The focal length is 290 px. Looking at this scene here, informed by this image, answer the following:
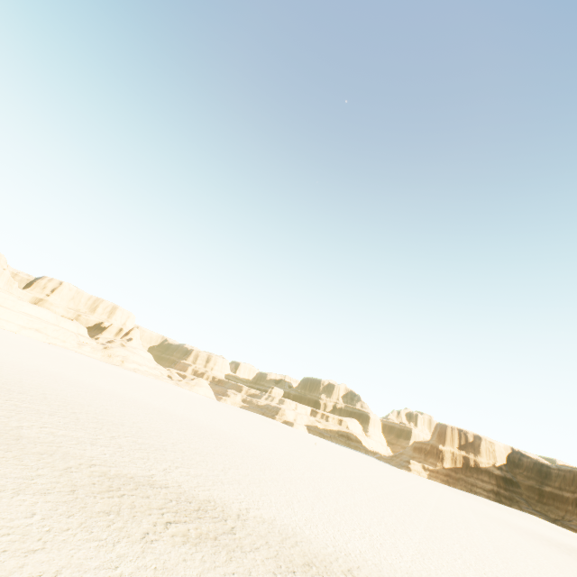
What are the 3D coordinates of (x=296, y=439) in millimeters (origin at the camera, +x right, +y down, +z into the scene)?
(1402, 27628, 52781)

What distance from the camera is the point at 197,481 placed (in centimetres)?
1101

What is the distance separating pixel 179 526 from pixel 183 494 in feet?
7.59

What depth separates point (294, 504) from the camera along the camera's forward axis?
12523mm

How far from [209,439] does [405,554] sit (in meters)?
14.2

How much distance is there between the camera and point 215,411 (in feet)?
168

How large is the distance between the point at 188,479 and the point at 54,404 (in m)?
9.50

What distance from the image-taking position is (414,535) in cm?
1456

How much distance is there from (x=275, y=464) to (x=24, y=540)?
17.7 m

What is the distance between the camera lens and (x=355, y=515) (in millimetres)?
14359

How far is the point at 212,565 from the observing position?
6098mm

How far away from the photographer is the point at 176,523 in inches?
288

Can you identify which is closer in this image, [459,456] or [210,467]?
[210,467]

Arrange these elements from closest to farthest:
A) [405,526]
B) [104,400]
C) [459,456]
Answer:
[405,526] → [104,400] → [459,456]

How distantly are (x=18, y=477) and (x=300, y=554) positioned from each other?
744 centimetres

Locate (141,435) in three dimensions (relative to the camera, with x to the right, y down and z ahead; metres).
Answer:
(-7.64, 7.64, 14.95)

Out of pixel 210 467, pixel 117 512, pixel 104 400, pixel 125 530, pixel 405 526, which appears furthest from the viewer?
pixel 104 400

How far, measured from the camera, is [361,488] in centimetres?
2342

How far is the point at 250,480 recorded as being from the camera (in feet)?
45.6

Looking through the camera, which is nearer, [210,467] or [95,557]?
[95,557]

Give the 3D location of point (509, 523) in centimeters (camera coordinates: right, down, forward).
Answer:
(2934, 3114, 3825)

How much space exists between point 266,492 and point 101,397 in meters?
17.0
